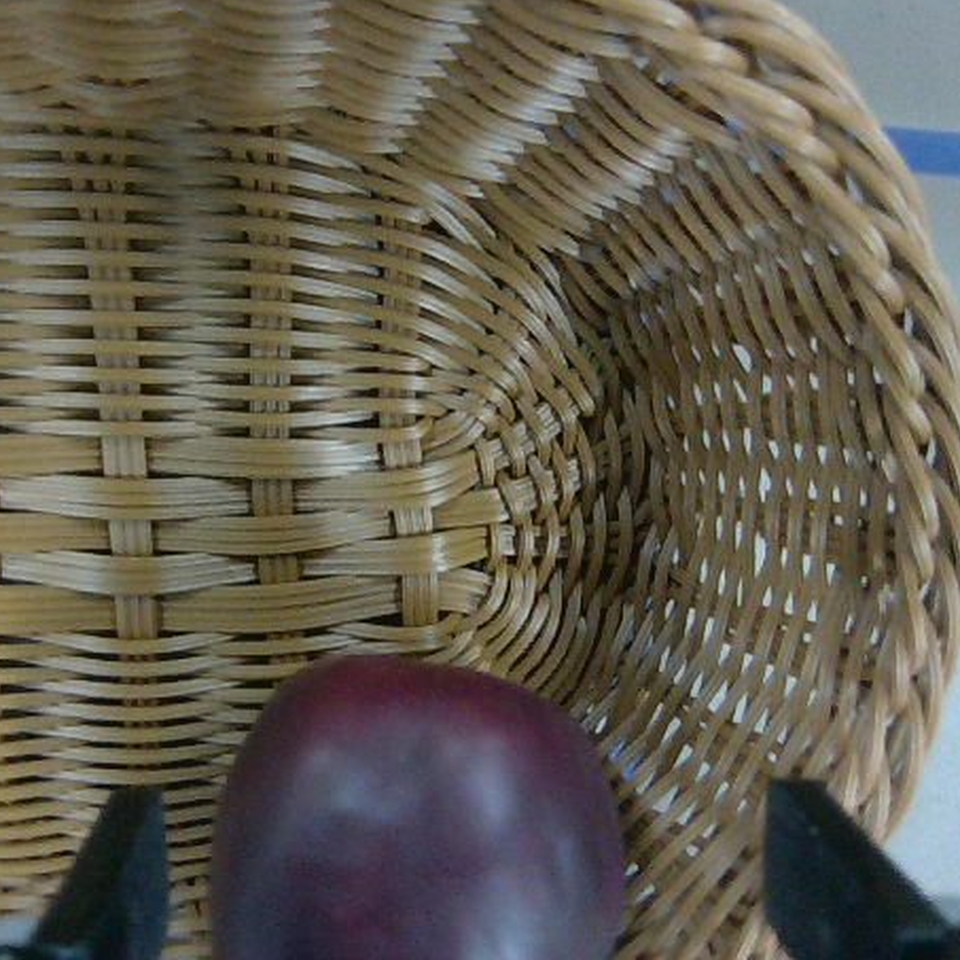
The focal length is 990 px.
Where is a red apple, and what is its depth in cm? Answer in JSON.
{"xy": [416, 810], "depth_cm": 17.3}
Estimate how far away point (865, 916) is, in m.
0.114
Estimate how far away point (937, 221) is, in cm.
23.3
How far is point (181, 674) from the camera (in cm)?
22.2
